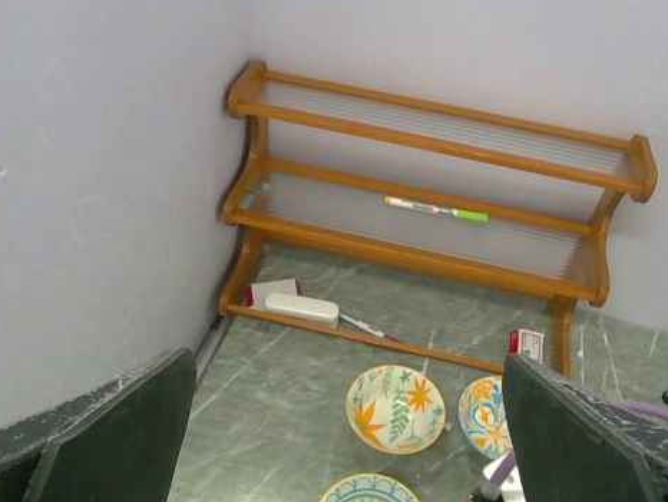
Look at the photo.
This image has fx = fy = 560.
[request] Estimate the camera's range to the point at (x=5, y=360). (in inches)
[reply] It's 15.7 inches away.
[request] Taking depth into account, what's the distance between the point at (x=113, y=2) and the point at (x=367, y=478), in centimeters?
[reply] 50.9 centimeters
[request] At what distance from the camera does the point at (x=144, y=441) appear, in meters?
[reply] Somewhere near 0.114 meters.
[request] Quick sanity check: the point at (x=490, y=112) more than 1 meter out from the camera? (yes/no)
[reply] No
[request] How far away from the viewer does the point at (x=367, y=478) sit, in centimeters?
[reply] 60.2 centimeters, roughly.
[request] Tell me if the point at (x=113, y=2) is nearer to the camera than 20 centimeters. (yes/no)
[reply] No
